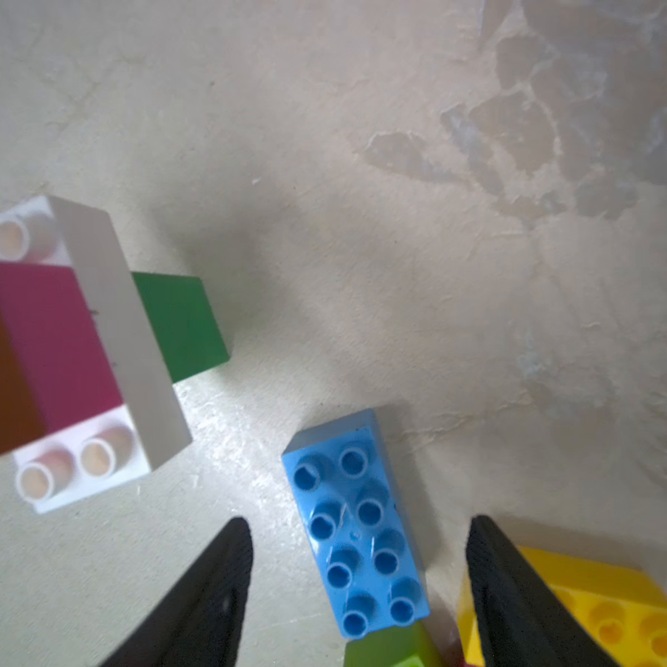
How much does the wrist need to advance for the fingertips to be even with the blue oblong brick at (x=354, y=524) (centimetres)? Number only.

2.3

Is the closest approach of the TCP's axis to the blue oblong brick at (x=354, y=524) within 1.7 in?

yep

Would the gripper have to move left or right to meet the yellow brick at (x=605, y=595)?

right

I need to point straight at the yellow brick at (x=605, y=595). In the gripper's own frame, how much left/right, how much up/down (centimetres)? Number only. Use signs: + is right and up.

(7.9, -3.9)

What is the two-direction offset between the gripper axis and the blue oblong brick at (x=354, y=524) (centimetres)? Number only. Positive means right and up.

(-0.2, -2.4)

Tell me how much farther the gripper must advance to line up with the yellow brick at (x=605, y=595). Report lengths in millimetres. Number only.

11

